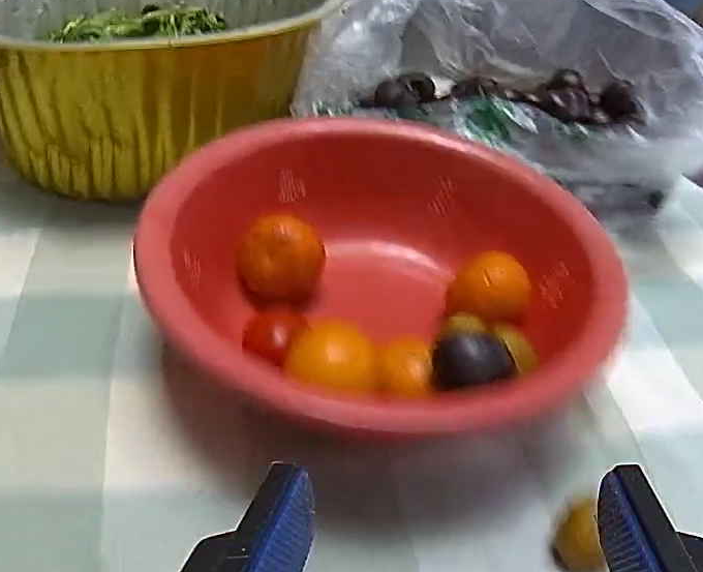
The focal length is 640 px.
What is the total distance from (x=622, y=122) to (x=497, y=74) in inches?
3.80

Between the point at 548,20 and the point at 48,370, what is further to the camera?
the point at 548,20

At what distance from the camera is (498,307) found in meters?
0.268

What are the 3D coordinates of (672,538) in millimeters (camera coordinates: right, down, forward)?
(49, 40, 85)

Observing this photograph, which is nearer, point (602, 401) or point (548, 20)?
point (602, 401)

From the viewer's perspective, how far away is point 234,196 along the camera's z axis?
0.288 metres

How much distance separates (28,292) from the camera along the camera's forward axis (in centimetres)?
28.2

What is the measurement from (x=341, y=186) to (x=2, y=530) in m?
0.225

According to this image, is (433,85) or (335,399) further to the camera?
(433,85)

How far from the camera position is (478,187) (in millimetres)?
314

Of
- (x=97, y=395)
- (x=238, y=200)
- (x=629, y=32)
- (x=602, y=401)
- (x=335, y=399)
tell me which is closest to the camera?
(x=335, y=399)

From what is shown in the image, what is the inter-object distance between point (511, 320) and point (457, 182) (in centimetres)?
8.5

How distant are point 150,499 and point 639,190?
31.3 centimetres

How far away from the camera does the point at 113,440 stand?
22.7cm

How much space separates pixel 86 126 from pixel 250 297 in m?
0.130

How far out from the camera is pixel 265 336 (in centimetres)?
23.8

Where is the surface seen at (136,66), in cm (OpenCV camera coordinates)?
(-10.5, -10.4, 28.2)

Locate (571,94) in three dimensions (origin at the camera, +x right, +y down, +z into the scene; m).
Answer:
(0.146, -0.133, 0.405)

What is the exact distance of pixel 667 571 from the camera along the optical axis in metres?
0.078

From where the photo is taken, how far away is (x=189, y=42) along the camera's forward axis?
0.897 ft

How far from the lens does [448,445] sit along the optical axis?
242 millimetres

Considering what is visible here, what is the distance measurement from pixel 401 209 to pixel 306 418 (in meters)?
0.174

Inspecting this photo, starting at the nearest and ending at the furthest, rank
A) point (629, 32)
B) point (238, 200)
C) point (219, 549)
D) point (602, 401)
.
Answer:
point (219, 549), point (602, 401), point (238, 200), point (629, 32)
